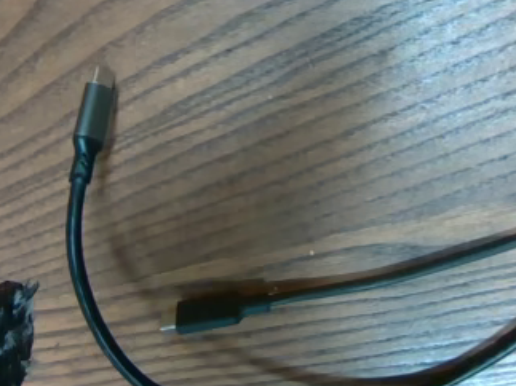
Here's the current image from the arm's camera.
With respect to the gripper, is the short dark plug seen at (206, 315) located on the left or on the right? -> left
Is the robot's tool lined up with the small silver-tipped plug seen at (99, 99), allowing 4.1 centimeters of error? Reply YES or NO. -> NO
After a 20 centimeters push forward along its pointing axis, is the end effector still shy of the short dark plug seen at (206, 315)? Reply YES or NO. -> NO
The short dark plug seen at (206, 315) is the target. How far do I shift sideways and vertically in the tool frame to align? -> left by 3.0 centimeters, down by 7.1 centimeters
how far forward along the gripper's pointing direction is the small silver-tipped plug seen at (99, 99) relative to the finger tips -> 10.6 centimeters
